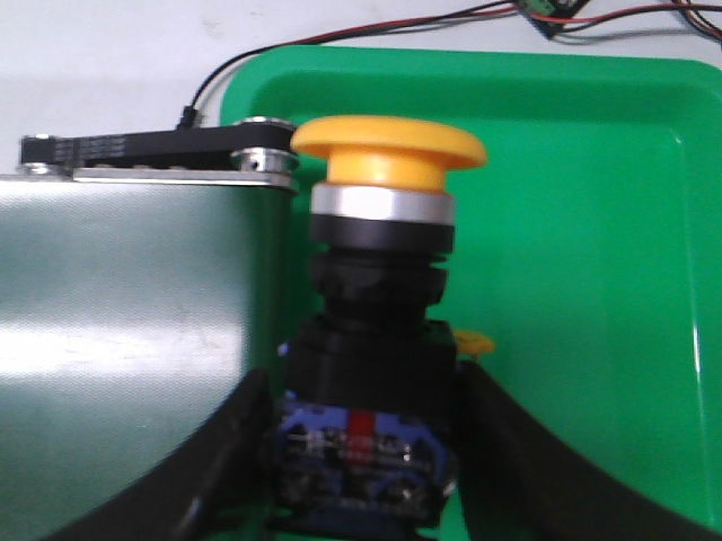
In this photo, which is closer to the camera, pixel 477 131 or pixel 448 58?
pixel 448 58

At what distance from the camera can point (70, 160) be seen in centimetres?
23.0

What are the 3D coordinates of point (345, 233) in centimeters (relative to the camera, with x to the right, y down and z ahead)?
(-0.2, -0.4, 9.6)

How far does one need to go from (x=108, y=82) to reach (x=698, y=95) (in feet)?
0.988

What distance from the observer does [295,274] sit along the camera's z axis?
0.898 feet

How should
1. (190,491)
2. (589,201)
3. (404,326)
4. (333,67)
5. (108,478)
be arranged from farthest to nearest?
(589,201) > (333,67) > (108,478) > (404,326) > (190,491)

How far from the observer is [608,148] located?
0.983 ft

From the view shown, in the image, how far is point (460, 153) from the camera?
0.097 meters

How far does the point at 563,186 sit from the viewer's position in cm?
29.4

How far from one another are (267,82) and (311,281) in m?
0.187

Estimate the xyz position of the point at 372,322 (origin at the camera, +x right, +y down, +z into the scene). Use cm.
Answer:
(0.3, 1.1, 9.7)

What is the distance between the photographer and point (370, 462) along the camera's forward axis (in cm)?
9.1

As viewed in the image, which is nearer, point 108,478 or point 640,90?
point 108,478

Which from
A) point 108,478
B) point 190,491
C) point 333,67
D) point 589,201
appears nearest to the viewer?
point 190,491

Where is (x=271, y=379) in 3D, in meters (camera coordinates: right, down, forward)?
(-0.032, 0.045, 0.205)

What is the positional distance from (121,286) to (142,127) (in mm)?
118

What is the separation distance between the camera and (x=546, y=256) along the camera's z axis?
286mm

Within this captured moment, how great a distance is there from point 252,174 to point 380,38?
0.137 metres

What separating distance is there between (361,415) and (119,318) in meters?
0.138

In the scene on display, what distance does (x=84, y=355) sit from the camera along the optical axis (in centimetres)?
19.7

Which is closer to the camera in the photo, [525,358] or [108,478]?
[108,478]

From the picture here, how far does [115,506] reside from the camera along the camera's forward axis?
7.1cm

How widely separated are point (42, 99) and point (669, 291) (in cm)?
33.6
